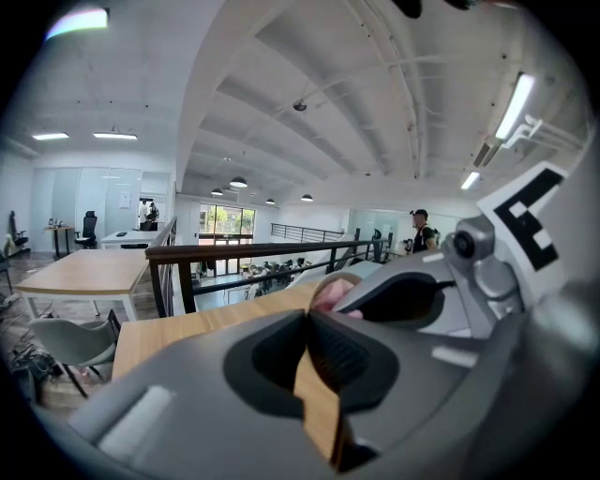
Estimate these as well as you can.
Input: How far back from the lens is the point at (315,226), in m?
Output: 7.175 m
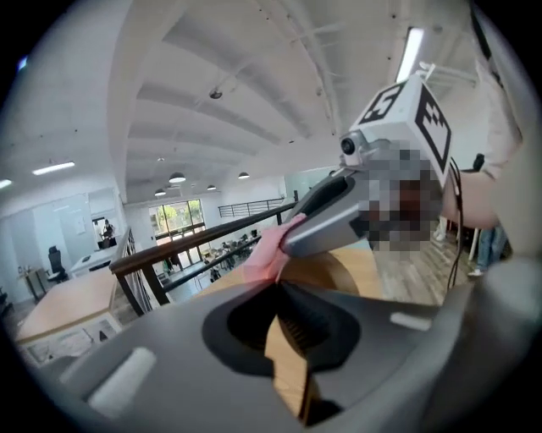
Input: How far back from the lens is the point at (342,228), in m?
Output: 0.089 m
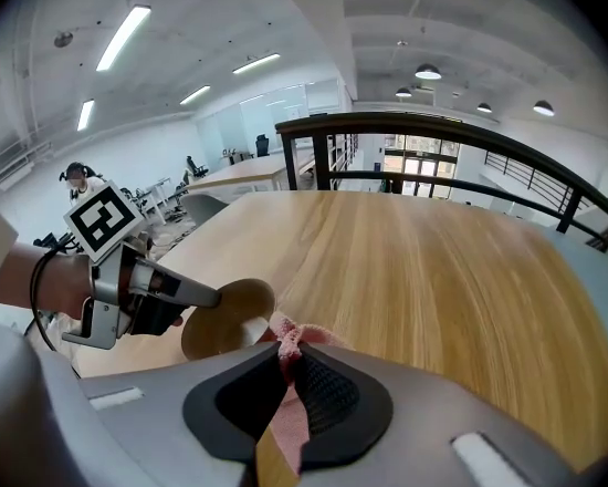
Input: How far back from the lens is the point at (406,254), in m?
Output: 0.296 m
